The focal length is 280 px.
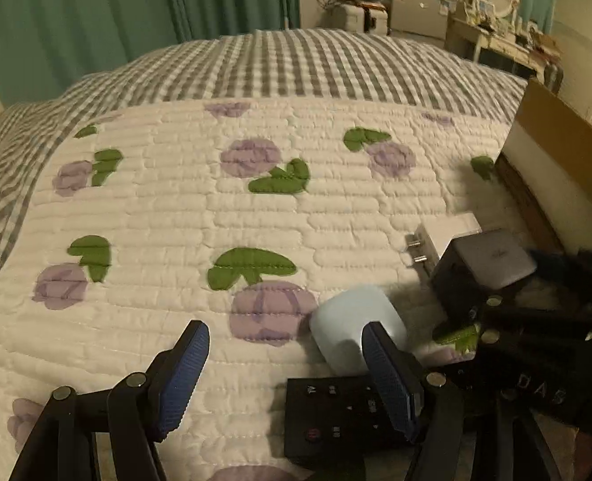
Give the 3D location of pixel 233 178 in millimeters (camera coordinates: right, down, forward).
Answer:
(-47, -47, 199)

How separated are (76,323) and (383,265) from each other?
20.0 centimetres

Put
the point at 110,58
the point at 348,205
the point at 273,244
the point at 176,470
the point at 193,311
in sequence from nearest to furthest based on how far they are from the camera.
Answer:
the point at 176,470 → the point at 193,311 → the point at 273,244 → the point at 348,205 → the point at 110,58

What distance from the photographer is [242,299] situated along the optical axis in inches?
6.05

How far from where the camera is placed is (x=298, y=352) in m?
0.140

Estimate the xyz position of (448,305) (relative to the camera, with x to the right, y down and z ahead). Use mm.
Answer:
(90, 37, 140)

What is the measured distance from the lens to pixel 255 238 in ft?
0.584

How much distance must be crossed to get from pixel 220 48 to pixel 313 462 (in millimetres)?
488

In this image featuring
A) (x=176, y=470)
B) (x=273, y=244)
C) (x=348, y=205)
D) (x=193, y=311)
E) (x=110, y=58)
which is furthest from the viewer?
(x=110, y=58)

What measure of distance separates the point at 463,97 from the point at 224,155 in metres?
0.327

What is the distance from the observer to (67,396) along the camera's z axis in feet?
0.179

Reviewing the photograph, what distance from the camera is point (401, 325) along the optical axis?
141 mm

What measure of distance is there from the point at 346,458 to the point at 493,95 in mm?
486

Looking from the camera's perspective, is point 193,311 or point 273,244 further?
point 273,244

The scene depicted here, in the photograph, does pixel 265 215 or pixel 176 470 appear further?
pixel 265 215

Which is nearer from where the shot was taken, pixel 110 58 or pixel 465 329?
pixel 465 329

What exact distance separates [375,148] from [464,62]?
391 millimetres

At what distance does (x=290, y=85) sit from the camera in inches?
10.60

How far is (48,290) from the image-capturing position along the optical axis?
0.123 meters

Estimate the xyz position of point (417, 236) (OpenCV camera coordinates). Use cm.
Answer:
(9.2, -0.3, 19.4)

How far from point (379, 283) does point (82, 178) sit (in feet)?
0.827

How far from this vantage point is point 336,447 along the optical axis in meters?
0.087

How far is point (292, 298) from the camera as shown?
0.159m
